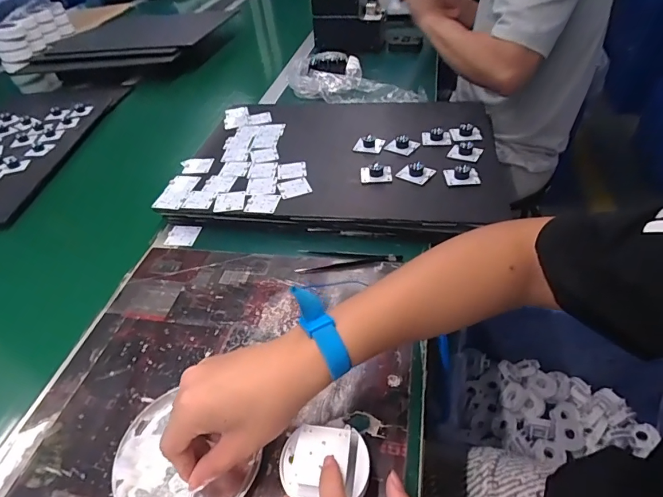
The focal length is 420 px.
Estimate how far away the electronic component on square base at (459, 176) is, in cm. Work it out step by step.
Edge pixels: (443, 176), (478, 174)
Real size ≈ 4.9 cm
Size in the image = √((478 − 443)² + (176 − 174)²) = 35 px
Distance = focal length × real size ÷ size in the image = 420 × 4.9 ÷ 35 = 58.8 cm
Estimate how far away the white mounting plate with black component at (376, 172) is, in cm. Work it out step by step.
Edge pixels: (359, 174), (391, 172)
Real size ≈ 4.6 cm
Size in the image = √((391 − 359)² + (174 − 172)²) = 32 px
Distance = focal length × real size ÷ size in the image = 420 × 4.6 ÷ 32 = 60.4 cm
